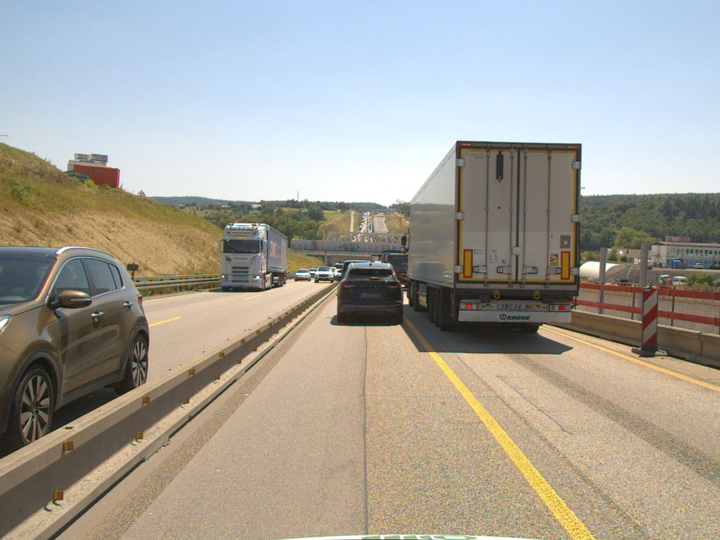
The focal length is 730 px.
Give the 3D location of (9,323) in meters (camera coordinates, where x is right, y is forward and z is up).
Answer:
(-2.84, 5.98, -0.42)

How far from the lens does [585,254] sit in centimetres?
1445

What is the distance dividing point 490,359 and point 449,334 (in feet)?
15.1

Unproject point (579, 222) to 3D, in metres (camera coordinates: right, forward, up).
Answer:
(4.45, 14.57, 0.90)

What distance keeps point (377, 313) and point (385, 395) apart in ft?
33.5

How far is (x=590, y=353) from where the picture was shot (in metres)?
13.1

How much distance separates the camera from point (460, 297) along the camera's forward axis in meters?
14.8

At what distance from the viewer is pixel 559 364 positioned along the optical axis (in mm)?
11515

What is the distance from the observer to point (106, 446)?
194 inches

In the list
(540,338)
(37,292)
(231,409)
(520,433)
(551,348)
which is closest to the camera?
(520,433)

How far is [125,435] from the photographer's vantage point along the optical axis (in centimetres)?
538

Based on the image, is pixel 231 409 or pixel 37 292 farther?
pixel 37 292

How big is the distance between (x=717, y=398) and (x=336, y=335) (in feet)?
28.7

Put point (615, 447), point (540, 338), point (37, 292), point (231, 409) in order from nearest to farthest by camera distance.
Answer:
point (615, 447)
point (231, 409)
point (37, 292)
point (540, 338)

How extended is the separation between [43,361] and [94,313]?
42.4 inches

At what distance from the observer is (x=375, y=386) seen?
9243mm

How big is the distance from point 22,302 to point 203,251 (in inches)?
2938

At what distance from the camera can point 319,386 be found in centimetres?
918

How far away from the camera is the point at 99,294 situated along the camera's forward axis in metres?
7.27

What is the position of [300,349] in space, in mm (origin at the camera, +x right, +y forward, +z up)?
(-1080, 13207, -1380)

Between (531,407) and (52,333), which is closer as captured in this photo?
(52,333)

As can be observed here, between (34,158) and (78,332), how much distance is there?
78.7 meters
